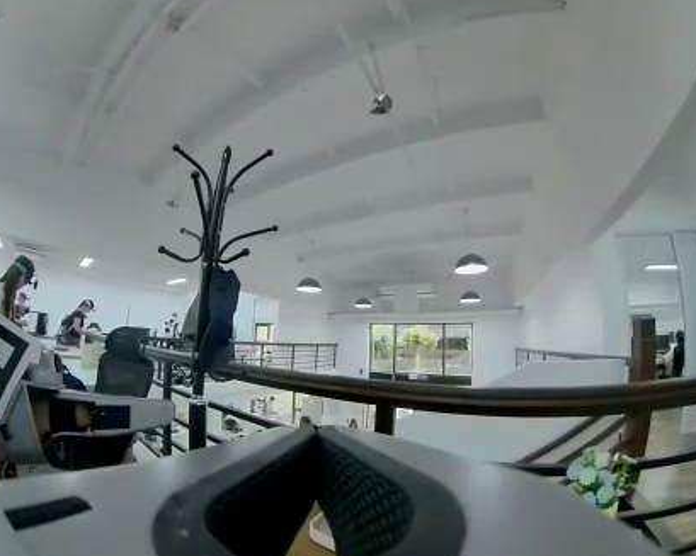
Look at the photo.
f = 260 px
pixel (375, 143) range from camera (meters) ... 3.27
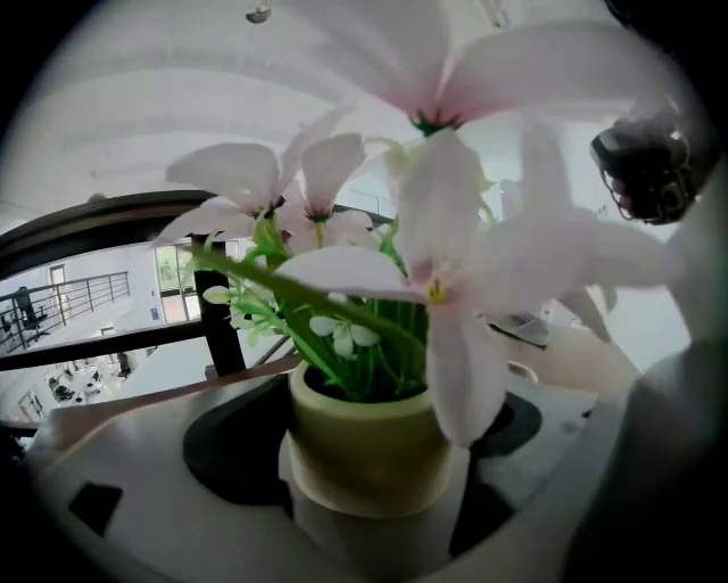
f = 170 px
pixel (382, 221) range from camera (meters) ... 0.48
